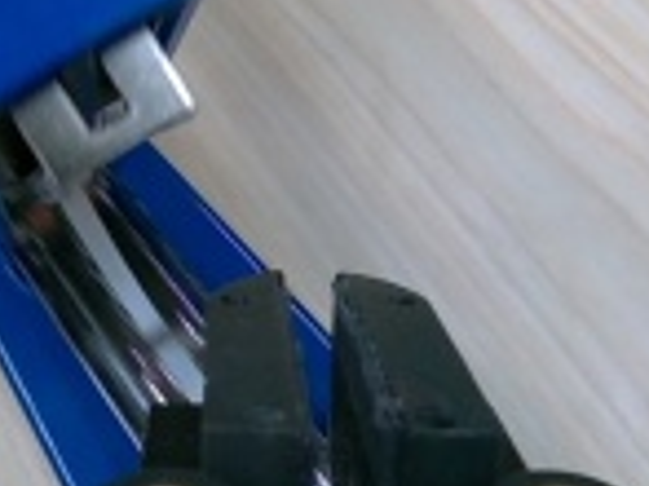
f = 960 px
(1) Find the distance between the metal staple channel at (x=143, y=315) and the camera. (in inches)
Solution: 6.8 inches.
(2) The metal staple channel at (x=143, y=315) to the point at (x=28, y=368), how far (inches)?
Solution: 1.0 inches.
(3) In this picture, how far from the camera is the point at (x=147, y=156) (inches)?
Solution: 7.8 inches.
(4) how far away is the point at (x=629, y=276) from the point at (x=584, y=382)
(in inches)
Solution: 0.9 inches.
